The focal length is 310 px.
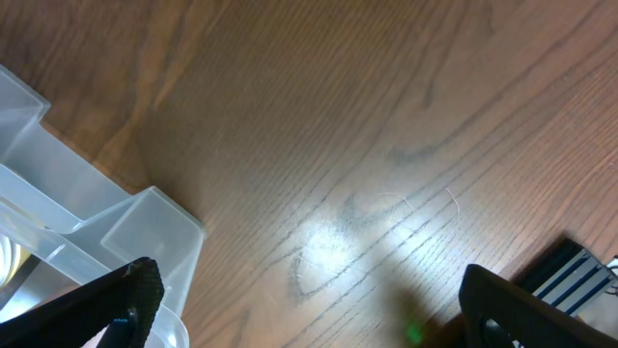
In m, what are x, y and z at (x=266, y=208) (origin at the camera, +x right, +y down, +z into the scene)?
(-0.037, 0.033, 0.289)

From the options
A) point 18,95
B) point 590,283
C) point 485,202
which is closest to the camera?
point 18,95

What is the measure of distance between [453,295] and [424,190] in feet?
0.408

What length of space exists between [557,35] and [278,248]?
1.003 ft

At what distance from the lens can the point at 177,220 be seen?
0.937ft

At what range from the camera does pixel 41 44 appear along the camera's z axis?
0.242 meters

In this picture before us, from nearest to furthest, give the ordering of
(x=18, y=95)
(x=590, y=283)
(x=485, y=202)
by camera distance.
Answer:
(x=18, y=95) → (x=485, y=202) → (x=590, y=283)

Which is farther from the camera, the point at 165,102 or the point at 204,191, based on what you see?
the point at 204,191

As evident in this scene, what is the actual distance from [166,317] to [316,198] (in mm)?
159

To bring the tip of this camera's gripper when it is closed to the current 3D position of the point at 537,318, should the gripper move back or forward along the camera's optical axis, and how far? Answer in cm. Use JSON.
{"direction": "back", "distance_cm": 3.0}

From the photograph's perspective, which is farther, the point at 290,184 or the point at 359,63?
the point at 290,184

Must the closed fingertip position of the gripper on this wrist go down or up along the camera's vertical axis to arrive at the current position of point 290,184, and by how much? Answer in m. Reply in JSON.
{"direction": "up", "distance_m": 0.025}

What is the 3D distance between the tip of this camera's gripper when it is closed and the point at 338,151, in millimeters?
193

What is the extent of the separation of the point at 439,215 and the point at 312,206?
0.123m

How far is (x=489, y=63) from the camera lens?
26.3 centimetres

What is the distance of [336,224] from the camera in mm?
297

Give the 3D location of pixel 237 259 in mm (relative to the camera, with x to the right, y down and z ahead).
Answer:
(-66, 84, 302)

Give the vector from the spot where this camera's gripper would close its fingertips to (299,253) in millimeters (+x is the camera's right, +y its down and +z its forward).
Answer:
(-6, 43, 209)

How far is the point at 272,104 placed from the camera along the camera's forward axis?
0.864ft

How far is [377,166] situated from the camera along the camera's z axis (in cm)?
28.3

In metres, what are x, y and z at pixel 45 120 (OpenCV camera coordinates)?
(-0.215, -0.043, 0.256)

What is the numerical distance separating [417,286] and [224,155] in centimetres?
23.3

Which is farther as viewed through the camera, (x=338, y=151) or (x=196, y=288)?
(x=196, y=288)

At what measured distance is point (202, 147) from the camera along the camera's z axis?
0.886ft

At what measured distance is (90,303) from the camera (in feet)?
0.230

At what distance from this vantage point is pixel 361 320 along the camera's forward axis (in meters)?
0.329

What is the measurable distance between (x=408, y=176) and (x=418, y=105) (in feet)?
0.209
